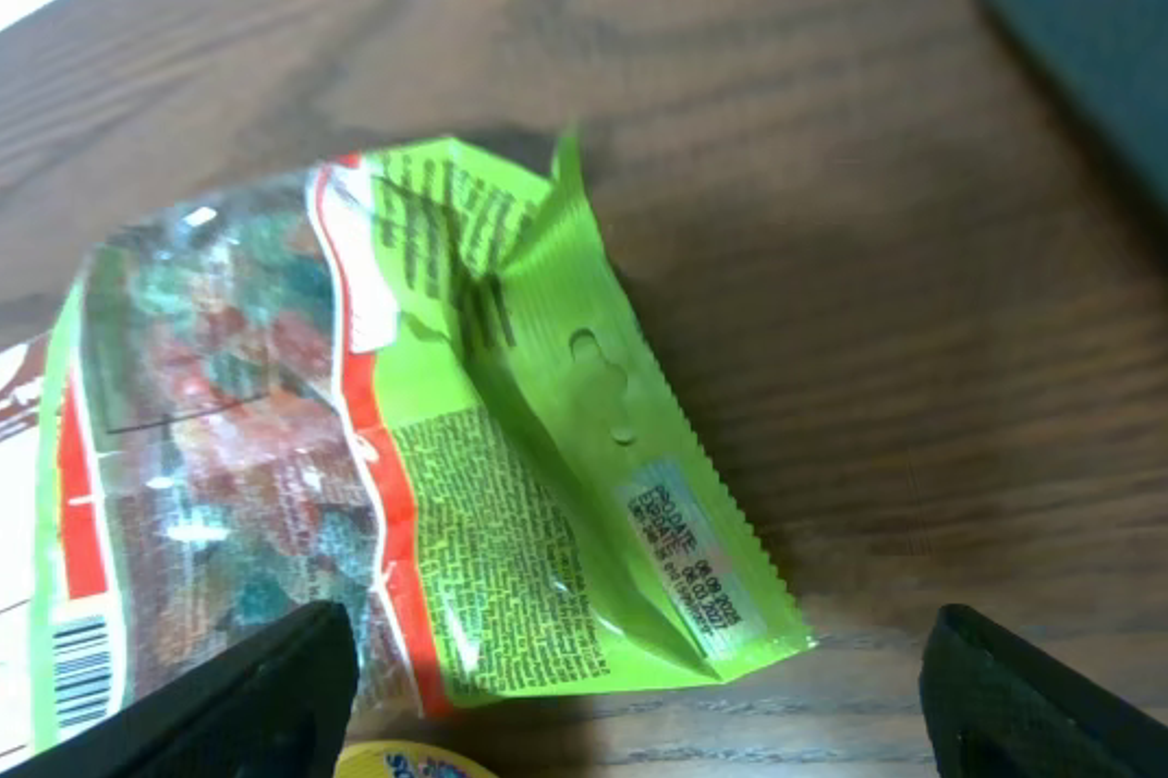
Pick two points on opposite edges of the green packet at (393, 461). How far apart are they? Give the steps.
Actual span ≈ 12.9 cm
Edge pixels: (354, 155), (425, 712)
Span in pixels = √((425 - 354)² + (712 - 155)²) = 562 px
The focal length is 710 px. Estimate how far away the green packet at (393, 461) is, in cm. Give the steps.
Depth = focal length · actual span / span in pixels = 710 · 12.9 / 562 = 16.3 cm
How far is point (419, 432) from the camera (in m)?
0.150
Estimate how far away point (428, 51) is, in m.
0.205
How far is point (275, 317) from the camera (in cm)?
16.2
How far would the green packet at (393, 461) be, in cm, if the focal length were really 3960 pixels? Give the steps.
Depth = focal length · actual span / span in pixels = 3960 · 12.9 / 562 = 90.9 cm
